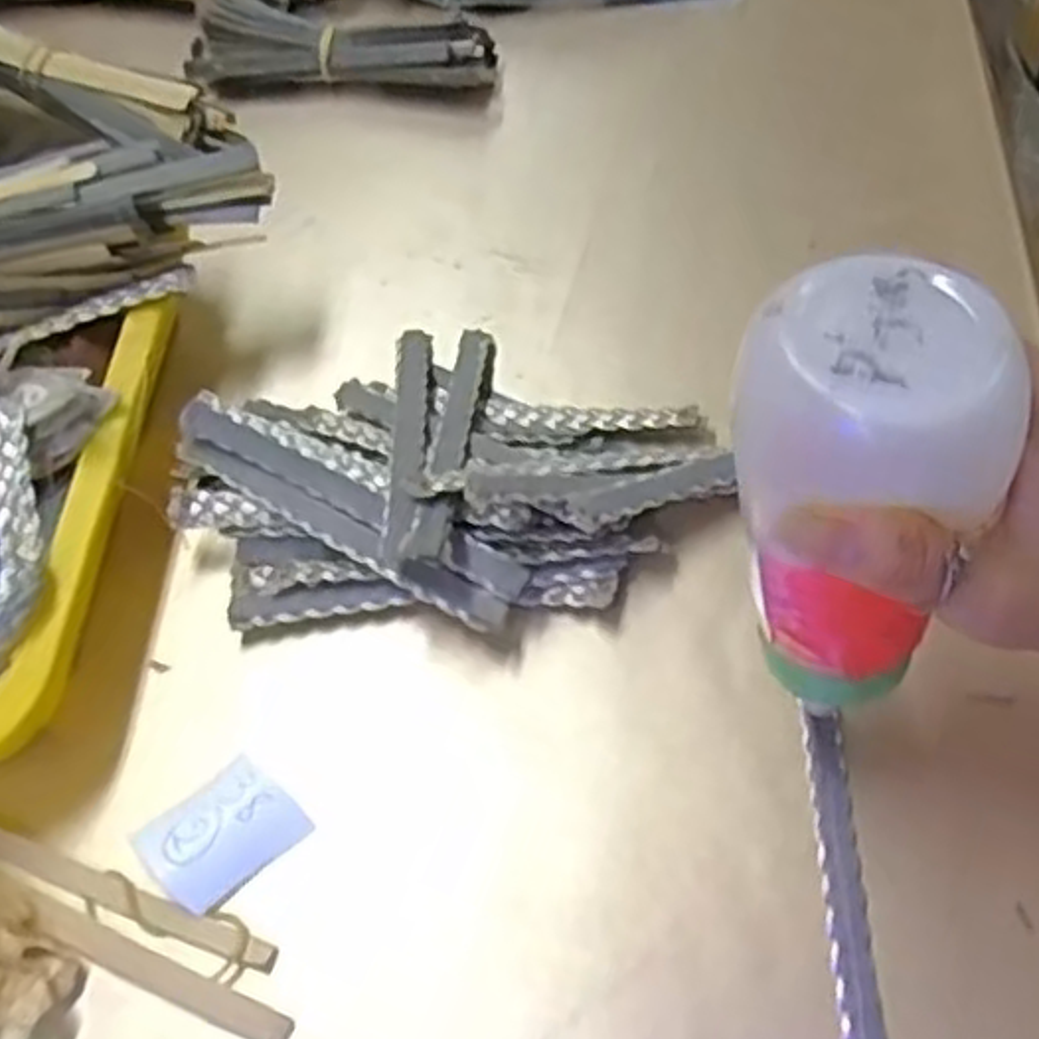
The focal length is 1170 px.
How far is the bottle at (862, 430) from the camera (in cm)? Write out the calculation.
Endpoints: (879, 253), (879, 693)
Actual span ≈ 11.1 cm
Apparent span = 693 − 253 = 440 px
Depth = focal length × actual span ÷ apparent span = 1170 × 11.1 ÷ 440 = 29.5 cm
